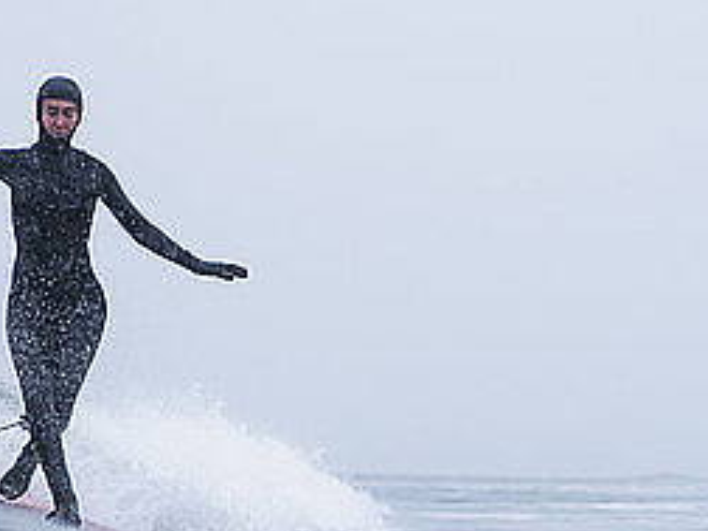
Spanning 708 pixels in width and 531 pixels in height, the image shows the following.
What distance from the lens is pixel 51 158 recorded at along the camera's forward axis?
1289cm

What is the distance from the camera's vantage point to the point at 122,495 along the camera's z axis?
26517 millimetres

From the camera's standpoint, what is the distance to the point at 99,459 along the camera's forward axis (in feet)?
91.7

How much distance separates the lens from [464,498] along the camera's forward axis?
61946mm

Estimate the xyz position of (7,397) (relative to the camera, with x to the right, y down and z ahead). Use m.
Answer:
(-3.18, 1.21, 28.78)

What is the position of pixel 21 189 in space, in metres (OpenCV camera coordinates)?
(-1.36, -0.31, 12.87)

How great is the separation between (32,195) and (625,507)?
126 feet

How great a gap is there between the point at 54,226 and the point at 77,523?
1.24m

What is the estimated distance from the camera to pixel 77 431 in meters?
29.0

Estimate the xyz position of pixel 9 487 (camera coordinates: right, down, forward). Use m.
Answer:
(-1.46, 0.94, 13.29)

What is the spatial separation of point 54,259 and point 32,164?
0.43 meters

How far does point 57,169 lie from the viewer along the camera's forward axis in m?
12.9

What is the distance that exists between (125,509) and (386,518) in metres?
16.3

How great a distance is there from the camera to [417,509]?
160 feet

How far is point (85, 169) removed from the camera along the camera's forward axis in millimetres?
12993

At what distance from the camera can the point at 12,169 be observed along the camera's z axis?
42.1 feet
